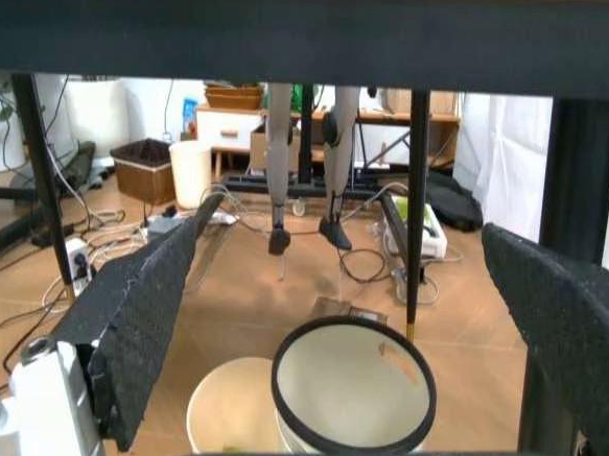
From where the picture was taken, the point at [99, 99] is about 223.4 cm away.
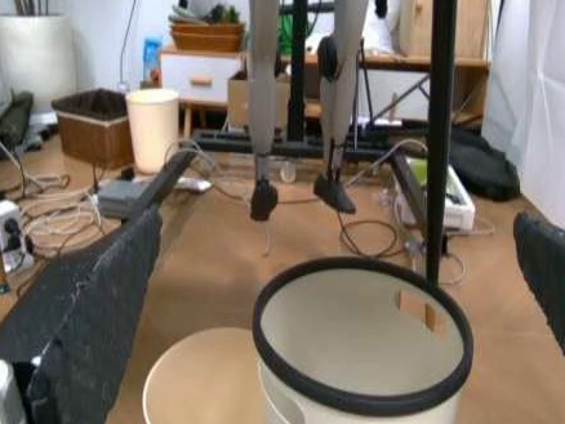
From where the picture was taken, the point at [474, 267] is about 137.3 cm away.
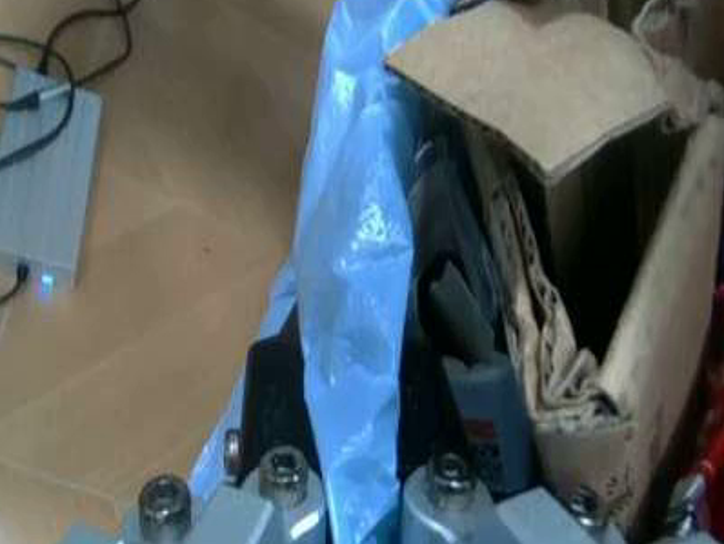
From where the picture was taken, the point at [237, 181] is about 103.2 cm away.
